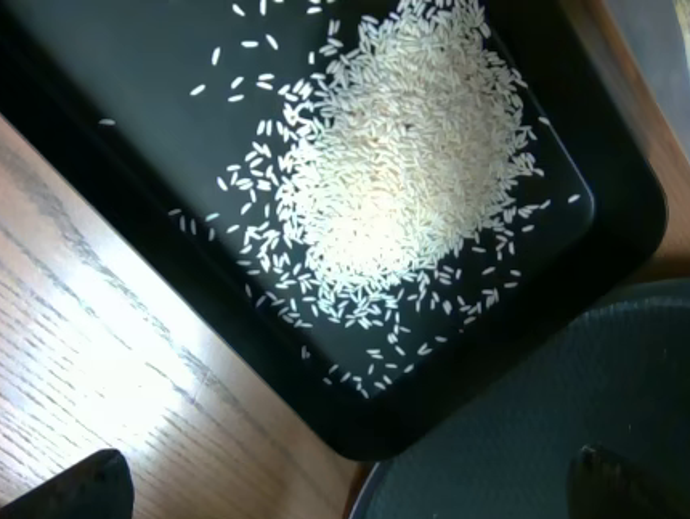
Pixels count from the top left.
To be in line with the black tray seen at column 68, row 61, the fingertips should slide 12 centimeters left.
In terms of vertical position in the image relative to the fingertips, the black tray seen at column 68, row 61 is further up.
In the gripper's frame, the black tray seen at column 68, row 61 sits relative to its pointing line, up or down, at 6 centimeters up.
